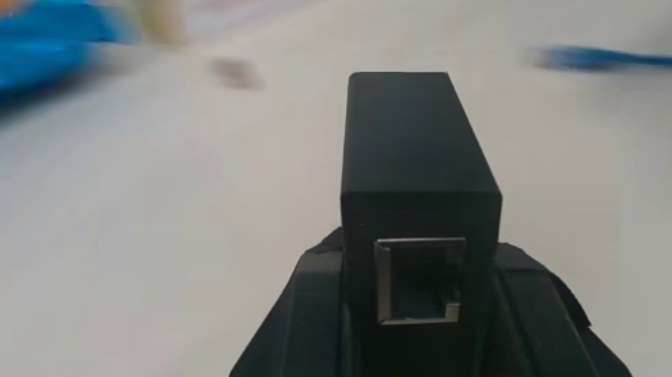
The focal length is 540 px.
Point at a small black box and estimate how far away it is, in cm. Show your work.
Pixel: (417, 270)
Endpoints: (345, 275), (490, 275)
Span in the image = 490 - 345 = 145 px
True span: about 1.9 cm
Distance from the camera = focal length * true span / span in the image = 540 * 1.9 / 145 = 7.1 cm
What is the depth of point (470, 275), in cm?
6.9
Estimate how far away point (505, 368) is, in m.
0.070
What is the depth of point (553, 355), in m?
0.063
